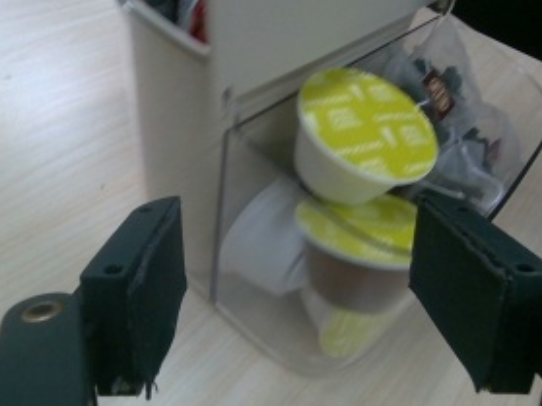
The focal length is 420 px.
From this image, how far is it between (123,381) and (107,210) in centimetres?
20.0

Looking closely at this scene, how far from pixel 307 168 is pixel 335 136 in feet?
0.051

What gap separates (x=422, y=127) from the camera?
0.524 ft

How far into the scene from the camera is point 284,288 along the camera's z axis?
0.597 ft

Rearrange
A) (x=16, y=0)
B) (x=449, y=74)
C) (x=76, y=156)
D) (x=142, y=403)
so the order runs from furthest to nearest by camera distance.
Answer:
(x=16, y=0)
(x=76, y=156)
(x=449, y=74)
(x=142, y=403)

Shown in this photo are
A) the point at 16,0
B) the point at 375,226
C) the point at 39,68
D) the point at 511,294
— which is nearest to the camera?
the point at 511,294

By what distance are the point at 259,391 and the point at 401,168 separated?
0.122 metres

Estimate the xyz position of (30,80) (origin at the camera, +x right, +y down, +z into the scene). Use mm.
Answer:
(-186, -94, 317)

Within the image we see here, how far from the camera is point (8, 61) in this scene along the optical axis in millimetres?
329

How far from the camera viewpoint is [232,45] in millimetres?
117

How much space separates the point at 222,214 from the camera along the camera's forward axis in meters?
0.176

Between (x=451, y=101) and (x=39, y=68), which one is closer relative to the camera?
(x=451, y=101)

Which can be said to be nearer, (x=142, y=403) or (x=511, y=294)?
(x=511, y=294)

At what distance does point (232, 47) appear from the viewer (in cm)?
11.7

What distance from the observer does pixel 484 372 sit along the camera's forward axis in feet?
0.243

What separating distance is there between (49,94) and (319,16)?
9.85 inches

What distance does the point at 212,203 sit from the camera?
17.5 centimetres

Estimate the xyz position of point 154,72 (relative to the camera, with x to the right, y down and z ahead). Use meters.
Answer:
(-0.041, -0.046, 0.147)

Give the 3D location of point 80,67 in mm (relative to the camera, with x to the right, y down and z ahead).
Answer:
(-156, -111, 339)

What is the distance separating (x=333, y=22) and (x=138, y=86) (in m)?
0.077

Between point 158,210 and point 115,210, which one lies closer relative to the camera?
point 158,210

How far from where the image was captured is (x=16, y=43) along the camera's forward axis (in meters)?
0.345

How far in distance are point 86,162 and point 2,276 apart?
0.298ft
